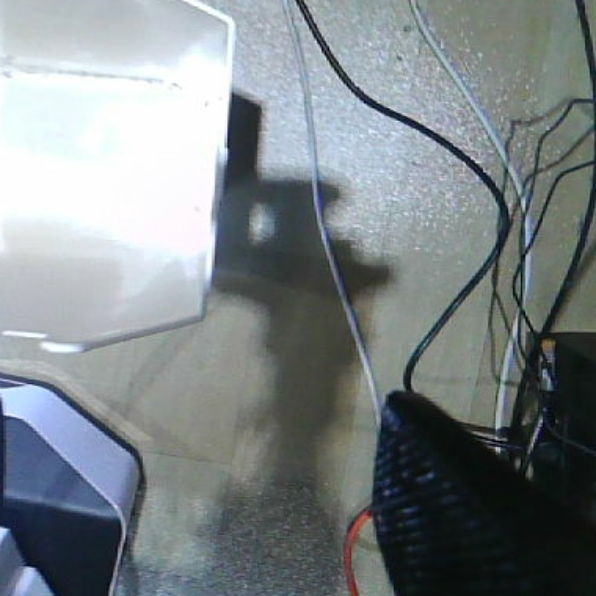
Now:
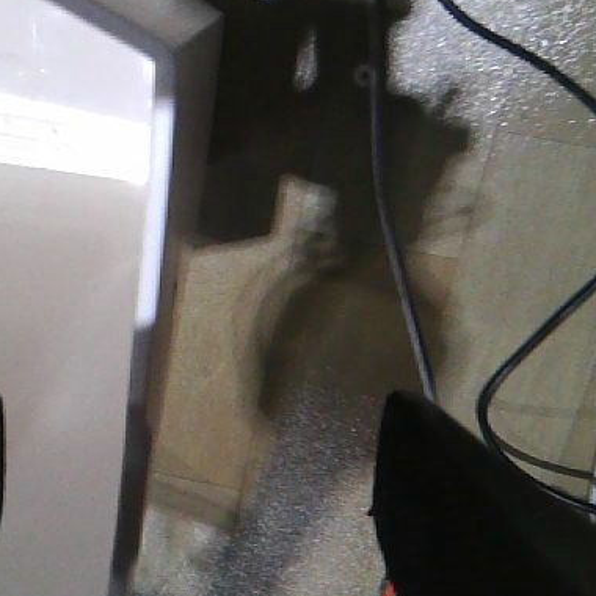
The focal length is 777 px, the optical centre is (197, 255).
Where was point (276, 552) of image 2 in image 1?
[262, 517]
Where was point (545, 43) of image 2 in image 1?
[421, 114]
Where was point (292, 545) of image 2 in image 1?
[275, 509]
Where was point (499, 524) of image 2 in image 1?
on the gripper
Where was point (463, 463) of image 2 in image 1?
on the gripper
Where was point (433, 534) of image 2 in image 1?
on the gripper
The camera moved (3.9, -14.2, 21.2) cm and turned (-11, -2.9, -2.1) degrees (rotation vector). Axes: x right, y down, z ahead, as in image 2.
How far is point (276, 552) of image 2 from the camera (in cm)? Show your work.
Match in image 1: (262, 517)
Lens distortion: small
Corrected for the turn = (262, 517) rotated by (11, 2.9, 2.1) degrees = (292, 363)
Parallax in y = 363 - 552 = -189 px
Pixels from centre = 363 - 255 = 108 px
Depth = (focal length * move down - pixels from centre * move ahead) / parallax = (777 * (-14.2) - 108 * 21.2) / (-189) = (-11033.4 - 2289.6) / (-189) = -13323 / (-189) = 70.5 cm
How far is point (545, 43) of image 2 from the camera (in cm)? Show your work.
Match in image 1: (421, 114)
Lens distortion: small
Corrected for the turn = (421, 114) rotated by (11, 2.9, 2.1) degrees = (486, -42)
Parallax in y = -42 - 43 = -85 px
Pixels from centre = -42 - 255 = -297 px
Depth = (focal length * move down - pixels from centre * move ahead) / parallax = (777 * (-14.2) - (-297) * 21.2) / (-85) = (-11033.4 - (-6296.4)) / (-85) = -4737 / (-85) = 55.7 cm
